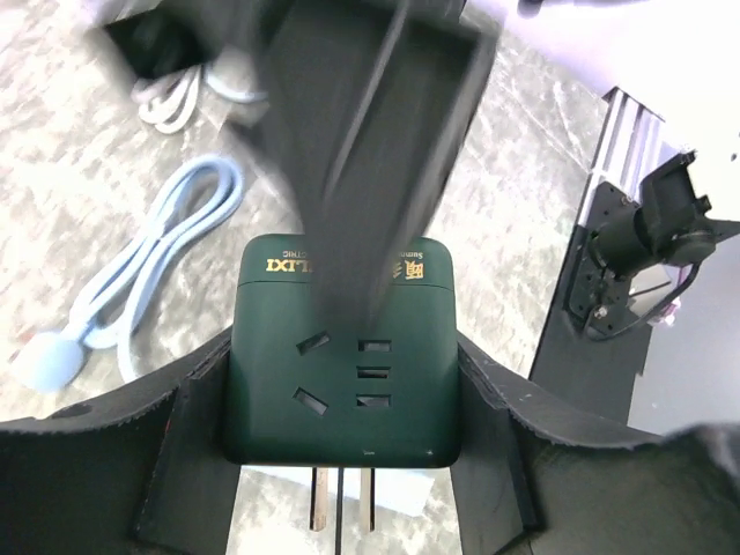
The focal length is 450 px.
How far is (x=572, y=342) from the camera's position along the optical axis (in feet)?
1.526

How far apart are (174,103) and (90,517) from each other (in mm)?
419

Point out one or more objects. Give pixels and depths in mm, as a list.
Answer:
- white block [393,498]: 353 mm

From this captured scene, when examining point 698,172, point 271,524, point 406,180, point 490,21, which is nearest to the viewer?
point 406,180

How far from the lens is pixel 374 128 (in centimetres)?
11.0

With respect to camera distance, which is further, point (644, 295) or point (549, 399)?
point (644, 295)

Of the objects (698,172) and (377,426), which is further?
(698,172)

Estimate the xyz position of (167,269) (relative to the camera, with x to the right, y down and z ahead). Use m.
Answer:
(-0.160, -0.008, 0.358)

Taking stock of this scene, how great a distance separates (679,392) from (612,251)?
6.82 inches

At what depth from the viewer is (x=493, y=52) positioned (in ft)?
0.359

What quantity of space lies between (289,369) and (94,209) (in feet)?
1.070

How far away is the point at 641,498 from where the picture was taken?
44 millimetres

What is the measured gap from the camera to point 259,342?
0.355 ft

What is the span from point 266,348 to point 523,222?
44.8 cm

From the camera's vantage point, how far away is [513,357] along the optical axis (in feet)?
1.438

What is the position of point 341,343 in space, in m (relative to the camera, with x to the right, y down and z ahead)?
(-0.006, 0.015, 0.109)

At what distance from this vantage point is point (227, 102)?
0.427 metres

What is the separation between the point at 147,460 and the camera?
0.074 metres
